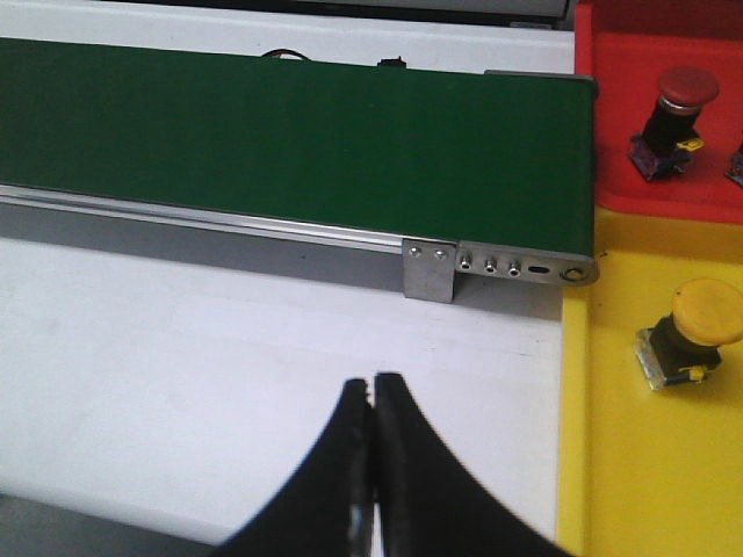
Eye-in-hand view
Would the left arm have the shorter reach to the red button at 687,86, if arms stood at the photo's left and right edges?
no
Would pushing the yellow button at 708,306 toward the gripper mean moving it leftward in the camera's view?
yes
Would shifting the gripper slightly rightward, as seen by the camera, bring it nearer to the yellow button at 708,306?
yes
